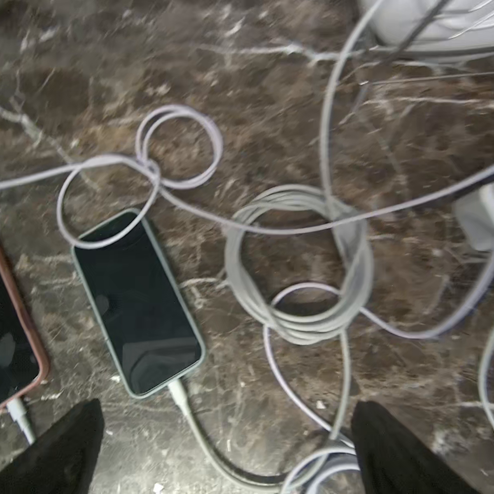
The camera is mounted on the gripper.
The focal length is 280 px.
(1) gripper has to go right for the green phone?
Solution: no
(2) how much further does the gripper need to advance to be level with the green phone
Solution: About 13.7 cm, forward only.
